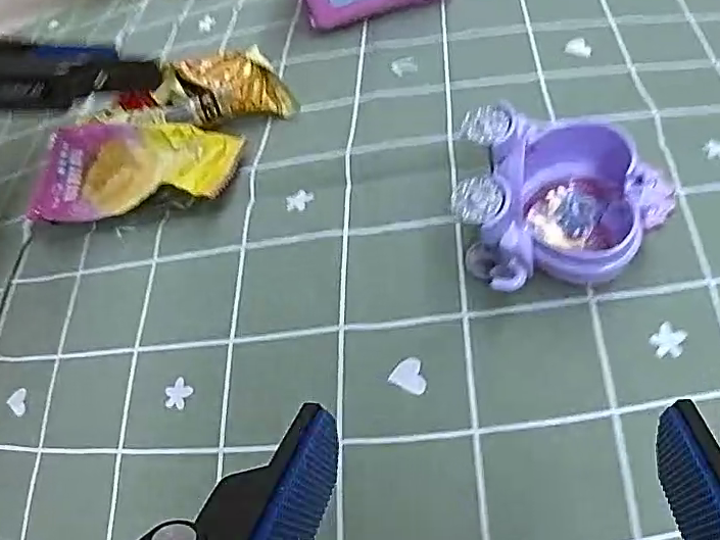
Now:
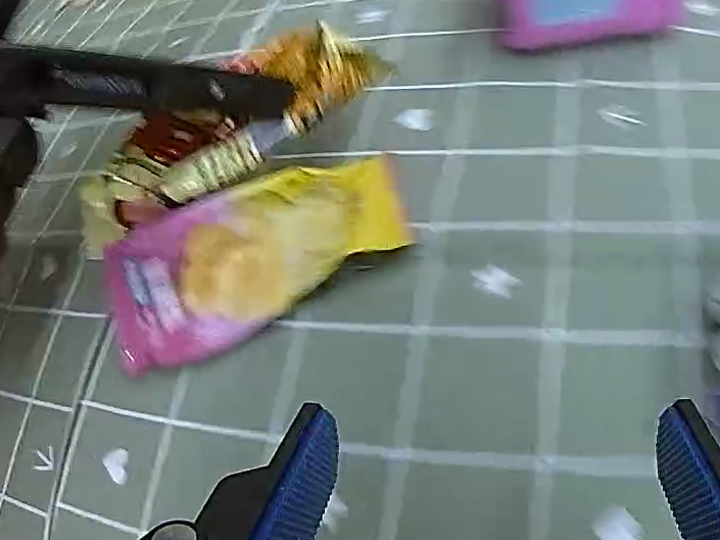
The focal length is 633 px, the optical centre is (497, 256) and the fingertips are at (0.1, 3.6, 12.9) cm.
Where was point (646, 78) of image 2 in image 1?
[426, 34]
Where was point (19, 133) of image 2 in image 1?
out of view
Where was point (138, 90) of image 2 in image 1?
[42, 93]
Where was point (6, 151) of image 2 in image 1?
out of view
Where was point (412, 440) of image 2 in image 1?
[242, 329]
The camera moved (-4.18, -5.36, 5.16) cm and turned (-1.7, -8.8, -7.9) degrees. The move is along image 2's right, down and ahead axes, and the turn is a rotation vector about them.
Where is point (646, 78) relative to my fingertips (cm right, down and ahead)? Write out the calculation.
Same point in image 1: (426, 34)
Lens distortion: too large to triangulate
Estimated depth ≈ 30.5 cm
Right of the camera ≈ 7.5 cm
Down from the camera ≈ -9.0 cm
Offset = (right, down, depth) − fingertips = (7.5, -9.0, 30.5) − (0.1, 3.6, 12.9) = (7.4, -12.6, 17.6) cm
Between the fingers? no
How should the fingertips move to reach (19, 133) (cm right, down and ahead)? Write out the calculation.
Same point in image 1: out of view, so can't triangulate
Estimated depth ≈ 17.4 cm
Right of the camera ≈ -17.0 cm
Down from the camera ≈ -4.4 cm
Offset = (right, down, depth) − fingertips = (-17.0, -4.4, 17.4) − (0.1, 3.6, 12.9) = (-17.1, -8.0, 4.5) cm
Between the fingers? no
